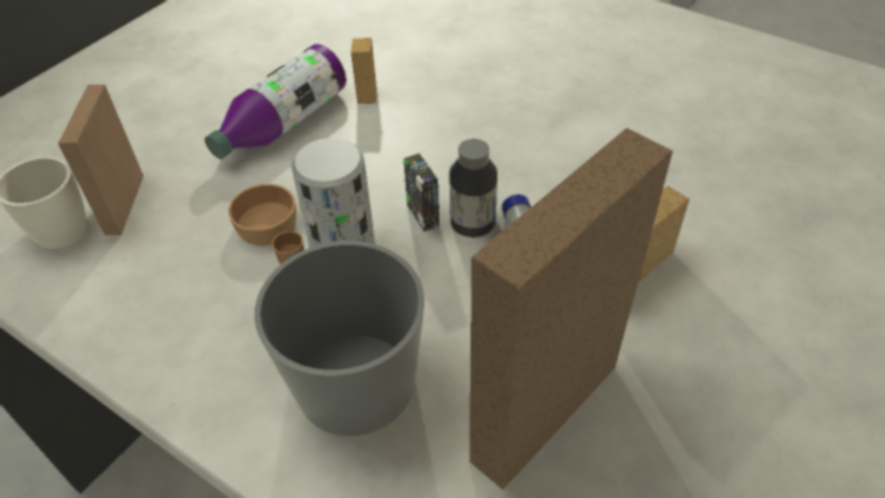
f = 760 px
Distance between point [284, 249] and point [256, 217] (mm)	59
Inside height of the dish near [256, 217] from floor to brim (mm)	23
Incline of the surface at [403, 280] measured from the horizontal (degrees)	84
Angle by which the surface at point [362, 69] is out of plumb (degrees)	0
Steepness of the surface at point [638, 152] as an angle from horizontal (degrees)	0
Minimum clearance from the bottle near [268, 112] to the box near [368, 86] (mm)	10
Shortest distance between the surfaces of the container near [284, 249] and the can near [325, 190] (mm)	5
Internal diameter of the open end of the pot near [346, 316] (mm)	121
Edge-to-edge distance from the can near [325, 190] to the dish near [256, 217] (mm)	25
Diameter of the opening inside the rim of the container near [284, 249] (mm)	28
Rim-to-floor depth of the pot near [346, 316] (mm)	110
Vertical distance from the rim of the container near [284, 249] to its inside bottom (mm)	17
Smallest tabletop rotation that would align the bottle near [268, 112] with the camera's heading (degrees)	38
